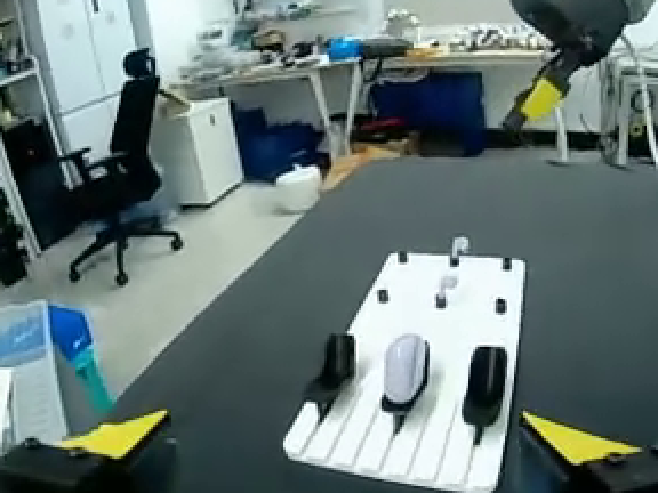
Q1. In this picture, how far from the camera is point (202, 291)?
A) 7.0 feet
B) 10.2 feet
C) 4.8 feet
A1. A) 7.0 feet

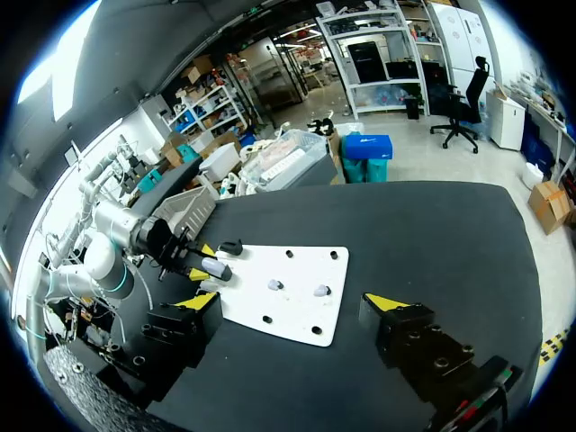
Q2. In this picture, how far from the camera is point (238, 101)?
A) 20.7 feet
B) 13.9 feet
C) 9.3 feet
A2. C) 9.3 feet

